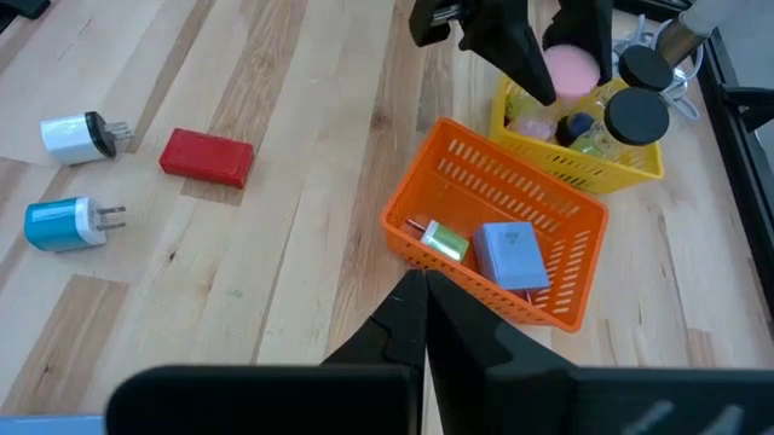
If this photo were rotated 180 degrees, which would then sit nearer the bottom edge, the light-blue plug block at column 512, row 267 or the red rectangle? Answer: the red rectangle
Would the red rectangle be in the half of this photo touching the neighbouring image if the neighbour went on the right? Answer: no
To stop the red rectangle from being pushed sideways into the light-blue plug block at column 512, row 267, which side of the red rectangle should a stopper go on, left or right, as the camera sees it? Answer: right
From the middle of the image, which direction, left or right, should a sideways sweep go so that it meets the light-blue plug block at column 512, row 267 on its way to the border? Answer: right
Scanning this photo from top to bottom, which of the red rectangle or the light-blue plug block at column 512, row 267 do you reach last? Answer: the light-blue plug block
